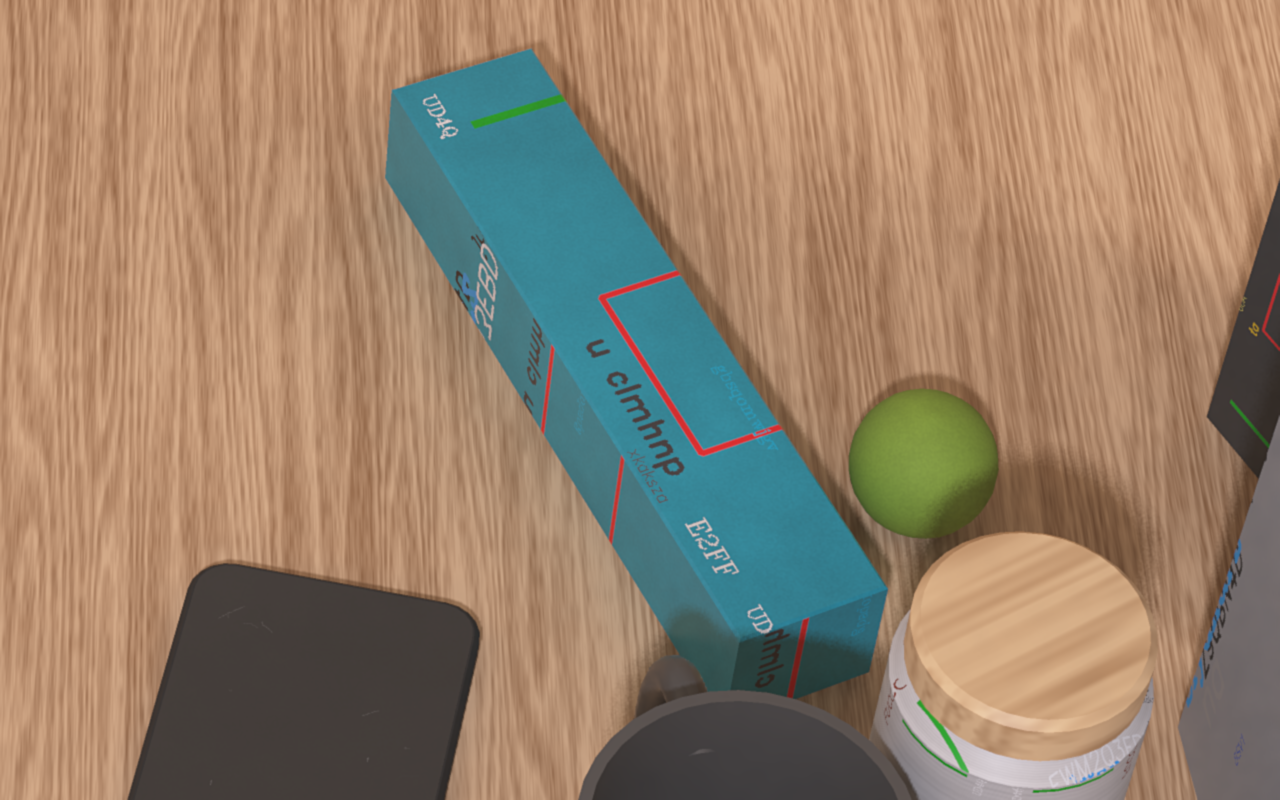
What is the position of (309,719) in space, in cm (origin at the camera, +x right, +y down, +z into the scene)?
(-8.3, 8.0, 109.4)

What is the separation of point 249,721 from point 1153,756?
23.3 centimetres

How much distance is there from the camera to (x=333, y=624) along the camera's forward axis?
1.113 metres

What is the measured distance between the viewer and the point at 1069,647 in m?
0.967

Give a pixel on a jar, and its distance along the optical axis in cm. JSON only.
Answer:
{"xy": [1019, 675], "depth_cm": 96.0}

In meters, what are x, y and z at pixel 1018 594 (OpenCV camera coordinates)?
(0.085, 0.044, 0.975)

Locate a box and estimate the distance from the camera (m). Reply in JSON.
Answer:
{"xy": [632, 383], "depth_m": 1.136}

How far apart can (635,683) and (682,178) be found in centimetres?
17.9

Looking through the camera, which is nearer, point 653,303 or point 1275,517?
point 1275,517

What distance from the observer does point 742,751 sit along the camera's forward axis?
39.08 inches

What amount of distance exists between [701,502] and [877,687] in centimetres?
6.8

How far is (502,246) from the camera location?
116.3 cm

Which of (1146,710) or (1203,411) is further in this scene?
(1203,411)

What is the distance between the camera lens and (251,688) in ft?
3.602

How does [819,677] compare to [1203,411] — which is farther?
[1203,411]

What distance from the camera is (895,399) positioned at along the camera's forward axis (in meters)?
1.144

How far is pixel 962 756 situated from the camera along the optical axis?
967 millimetres

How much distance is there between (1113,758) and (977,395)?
238 mm

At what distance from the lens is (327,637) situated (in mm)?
1111
